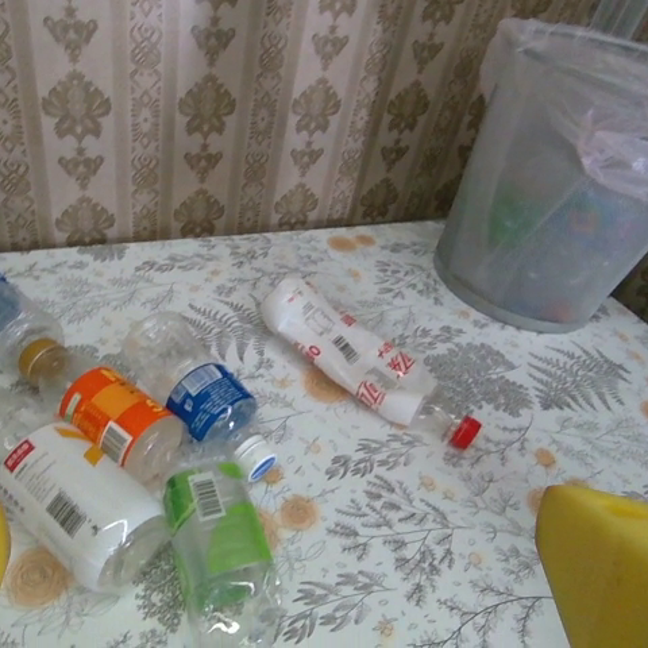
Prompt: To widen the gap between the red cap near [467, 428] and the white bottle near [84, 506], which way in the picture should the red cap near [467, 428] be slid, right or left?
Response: Right

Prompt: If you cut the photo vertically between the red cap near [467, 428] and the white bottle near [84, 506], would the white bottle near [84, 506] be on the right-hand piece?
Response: No

